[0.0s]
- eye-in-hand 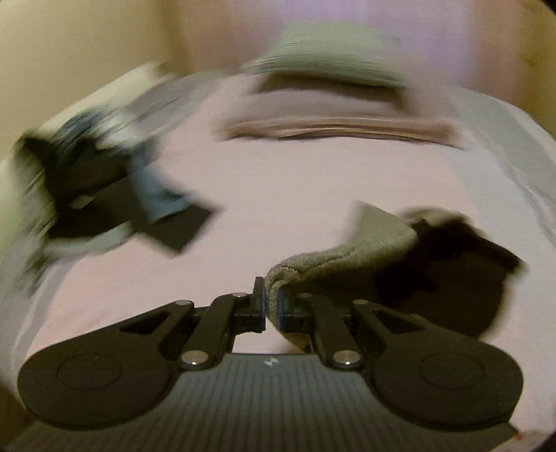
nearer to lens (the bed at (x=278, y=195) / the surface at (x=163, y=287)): The surface at (x=163, y=287)
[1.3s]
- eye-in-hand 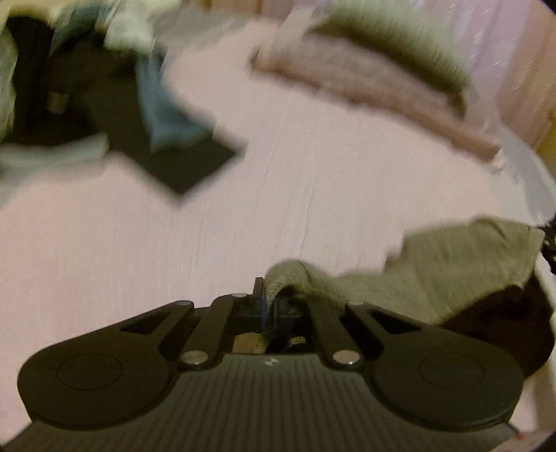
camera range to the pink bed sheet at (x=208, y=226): 10.4 inches
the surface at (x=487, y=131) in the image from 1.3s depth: 17.6 inches
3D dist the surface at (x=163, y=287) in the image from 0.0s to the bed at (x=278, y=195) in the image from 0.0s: 10.9 inches
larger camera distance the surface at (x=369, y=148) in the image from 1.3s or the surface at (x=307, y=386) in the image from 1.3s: The surface at (x=369, y=148) in the image from 1.3s
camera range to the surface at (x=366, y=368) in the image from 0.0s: 2.4 inches
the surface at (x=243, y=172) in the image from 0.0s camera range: 23.1 inches
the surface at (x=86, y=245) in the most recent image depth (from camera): 8.7 inches
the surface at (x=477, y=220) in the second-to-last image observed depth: 15.7 inches
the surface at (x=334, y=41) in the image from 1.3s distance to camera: 18.0 inches
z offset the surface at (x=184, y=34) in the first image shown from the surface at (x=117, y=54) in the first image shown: 7.5 inches
